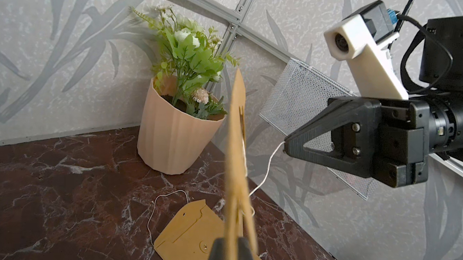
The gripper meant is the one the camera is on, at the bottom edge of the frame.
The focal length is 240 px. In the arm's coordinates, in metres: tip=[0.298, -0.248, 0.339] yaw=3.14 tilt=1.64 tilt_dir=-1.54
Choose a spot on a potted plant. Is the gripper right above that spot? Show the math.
Potted plant: at (182, 114)
Going straight down, the gripper lands at: (231, 249)
Error right in the image: about -0.047 m
Error up in the image: about 0.398 m
Image right, in the arm's axes = (cos(yaw), sin(yaw)) = (cos(3.14), sin(3.14)) = (-1.000, 0.002)
Image up, in the arm's axes = (-sin(yaw), cos(yaw)) = (-0.002, -1.000)
Move = error right * image right + error up * image up = -0.047 * (-1.000, 0.002) + 0.398 * (-0.002, -1.000) = (0.046, -0.398) m
Target = tip + move = (0.298, -0.248) + (0.046, -0.398) = (0.344, -0.646) m
Length of the move = sqrt(0.046^2 + (-0.398)^2) = 0.401 m
Lined up (within 0.02 m)? 0.401 >= 0.02, so no
